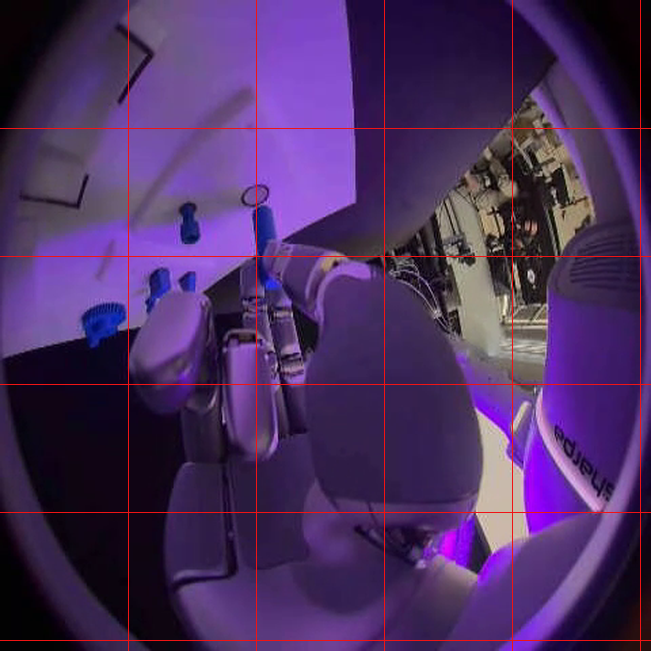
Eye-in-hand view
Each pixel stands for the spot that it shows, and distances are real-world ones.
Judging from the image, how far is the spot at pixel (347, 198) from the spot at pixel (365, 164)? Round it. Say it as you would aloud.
Five centimetres
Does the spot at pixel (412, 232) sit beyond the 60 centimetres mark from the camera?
Nope
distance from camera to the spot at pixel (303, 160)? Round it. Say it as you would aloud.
Eleven centimetres
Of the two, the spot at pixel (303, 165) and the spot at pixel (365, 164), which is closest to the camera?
The spot at pixel (303, 165)
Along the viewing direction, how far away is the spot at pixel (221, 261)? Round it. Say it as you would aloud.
Twenty centimetres
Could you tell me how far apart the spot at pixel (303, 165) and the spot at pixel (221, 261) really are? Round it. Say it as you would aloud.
Fourteen centimetres
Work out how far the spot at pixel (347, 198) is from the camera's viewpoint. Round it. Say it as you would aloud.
Nineteen centimetres
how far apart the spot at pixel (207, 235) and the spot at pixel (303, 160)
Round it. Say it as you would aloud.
Ten centimetres
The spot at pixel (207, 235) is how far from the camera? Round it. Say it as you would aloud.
Fourteen centimetres
